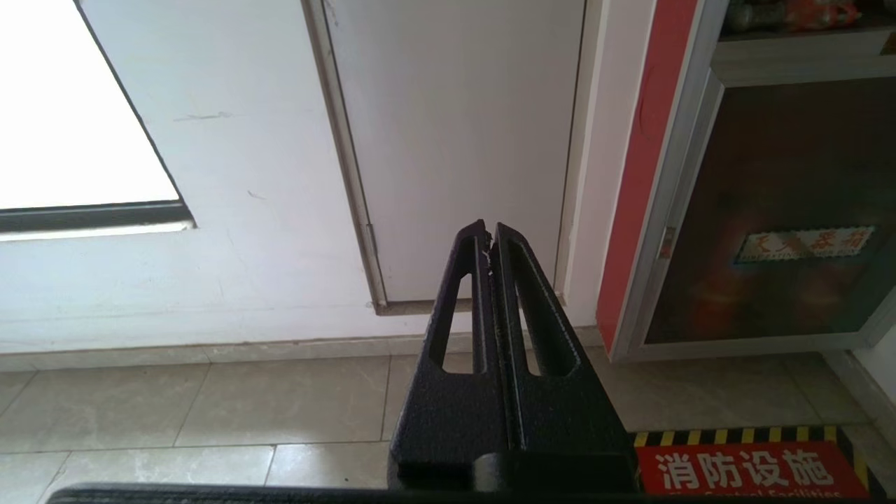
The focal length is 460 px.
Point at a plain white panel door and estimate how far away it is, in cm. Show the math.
Location: (455, 141)
Endpoints: (354, 150), (567, 150)
Size in pixels = 567 − 354 = 213 px
Physical size ≈ 49.2 cm
Distance = focal length × physical size ÷ size in pixels = 460 × 49.2 ÷ 213 = 106.3 cm
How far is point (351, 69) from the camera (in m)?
0.942
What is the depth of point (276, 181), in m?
1.085
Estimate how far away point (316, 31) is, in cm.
88.9
